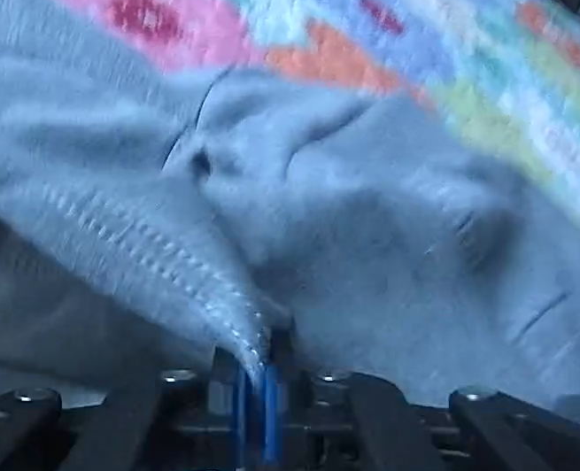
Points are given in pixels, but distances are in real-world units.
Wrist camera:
Q1. How distant is the spot at pixel (534, 139) from the spot at pixel (123, 438)?
A1. Best guess: 56.9 cm.

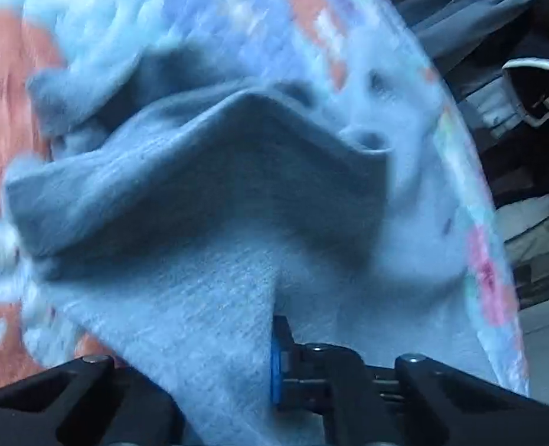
Q2. How distant is the spot at pixel (75, 424) from the spot at pixel (349, 13)?
A2. Best guess: 57.8 cm.

